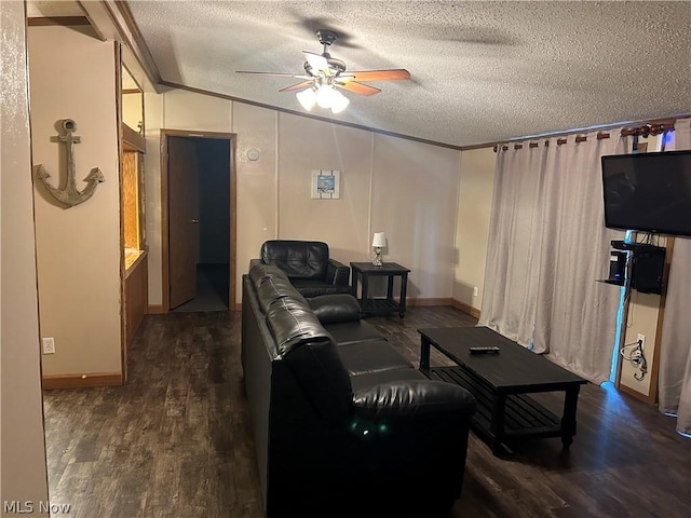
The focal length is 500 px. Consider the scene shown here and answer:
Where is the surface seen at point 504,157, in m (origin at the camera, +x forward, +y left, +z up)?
(5.33, -1.70, 1.09)

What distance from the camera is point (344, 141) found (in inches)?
239

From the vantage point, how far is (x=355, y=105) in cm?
504

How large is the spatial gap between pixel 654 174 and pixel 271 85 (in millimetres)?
3303

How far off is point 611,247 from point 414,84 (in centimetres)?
202

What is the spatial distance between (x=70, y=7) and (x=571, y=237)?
406cm

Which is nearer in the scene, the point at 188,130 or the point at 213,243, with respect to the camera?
the point at 188,130

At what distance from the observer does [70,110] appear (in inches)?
131

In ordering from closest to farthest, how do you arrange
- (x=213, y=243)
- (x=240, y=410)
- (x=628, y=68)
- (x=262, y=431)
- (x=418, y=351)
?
(x=262, y=431), (x=628, y=68), (x=240, y=410), (x=418, y=351), (x=213, y=243)

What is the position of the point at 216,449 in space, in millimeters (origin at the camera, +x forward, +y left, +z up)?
(2795, 725, -1070)

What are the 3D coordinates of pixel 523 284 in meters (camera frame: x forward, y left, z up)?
(4.98, -1.78, -0.25)

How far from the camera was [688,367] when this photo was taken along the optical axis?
3246 mm

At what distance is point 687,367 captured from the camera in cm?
327

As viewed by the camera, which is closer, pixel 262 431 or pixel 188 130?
pixel 262 431

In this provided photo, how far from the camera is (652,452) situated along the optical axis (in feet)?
9.71

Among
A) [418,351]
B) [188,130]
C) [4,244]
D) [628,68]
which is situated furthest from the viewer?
[188,130]

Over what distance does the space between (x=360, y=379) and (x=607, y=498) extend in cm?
136

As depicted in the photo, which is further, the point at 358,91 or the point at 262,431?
the point at 358,91

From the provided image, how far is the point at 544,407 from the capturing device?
346cm

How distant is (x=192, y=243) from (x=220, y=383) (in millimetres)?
3003

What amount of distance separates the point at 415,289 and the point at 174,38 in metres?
4.13

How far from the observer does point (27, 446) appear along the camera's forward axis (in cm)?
135

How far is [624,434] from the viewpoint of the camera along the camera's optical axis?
3.18 meters
